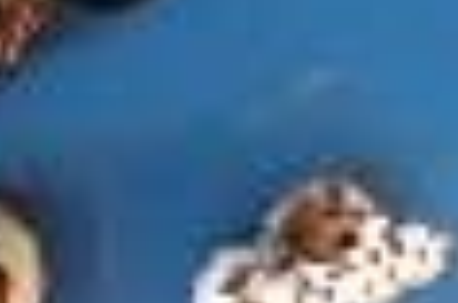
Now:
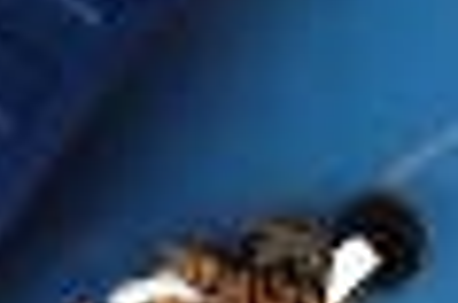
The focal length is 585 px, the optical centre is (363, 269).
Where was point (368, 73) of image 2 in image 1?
out of view
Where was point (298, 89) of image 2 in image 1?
out of view
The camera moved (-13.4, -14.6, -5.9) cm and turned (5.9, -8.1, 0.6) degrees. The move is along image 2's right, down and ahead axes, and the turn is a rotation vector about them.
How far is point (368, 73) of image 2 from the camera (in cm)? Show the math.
Match in image 1: out of view, so can't triangulate
Depth ~ 45.2 cm
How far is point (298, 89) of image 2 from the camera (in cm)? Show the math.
Match in image 1: out of view, so can't triangulate
Depth ~ 42.7 cm
